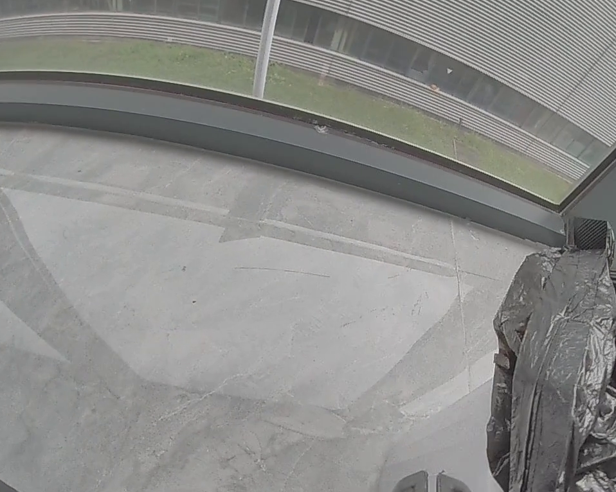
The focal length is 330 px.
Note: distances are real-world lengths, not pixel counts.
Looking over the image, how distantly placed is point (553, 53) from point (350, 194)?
380 millimetres

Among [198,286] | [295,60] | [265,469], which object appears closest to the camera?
[265,469]

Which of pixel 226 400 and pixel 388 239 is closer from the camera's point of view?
pixel 226 400

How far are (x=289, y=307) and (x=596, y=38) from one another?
0.572 meters

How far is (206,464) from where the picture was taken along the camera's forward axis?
28.2 centimetres

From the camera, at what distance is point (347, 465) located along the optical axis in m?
0.294

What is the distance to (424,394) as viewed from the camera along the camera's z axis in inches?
13.71

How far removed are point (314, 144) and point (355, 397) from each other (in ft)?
1.182

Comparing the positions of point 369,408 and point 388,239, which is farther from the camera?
point 388,239

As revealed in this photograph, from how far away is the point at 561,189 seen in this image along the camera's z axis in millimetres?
525

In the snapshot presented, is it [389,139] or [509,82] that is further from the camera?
[389,139]

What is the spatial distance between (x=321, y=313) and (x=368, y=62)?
36.8 cm

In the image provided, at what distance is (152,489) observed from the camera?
10.30 inches

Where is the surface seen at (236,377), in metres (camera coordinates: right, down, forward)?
(-0.079, 0.132, 0.337)

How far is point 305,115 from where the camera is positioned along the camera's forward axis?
0.538 metres

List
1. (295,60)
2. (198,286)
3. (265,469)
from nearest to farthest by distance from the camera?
(265,469) → (198,286) → (295,60)

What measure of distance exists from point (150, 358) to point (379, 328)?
259mm

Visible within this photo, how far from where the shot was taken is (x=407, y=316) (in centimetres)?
40.8

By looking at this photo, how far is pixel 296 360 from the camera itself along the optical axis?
0.356 metres

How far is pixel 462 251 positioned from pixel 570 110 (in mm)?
306

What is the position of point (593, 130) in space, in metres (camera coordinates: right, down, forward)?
(0.465, -0.228, 0.426)

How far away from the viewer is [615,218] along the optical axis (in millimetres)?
405

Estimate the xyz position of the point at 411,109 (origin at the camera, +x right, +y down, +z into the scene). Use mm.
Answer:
(152, -223, 506)
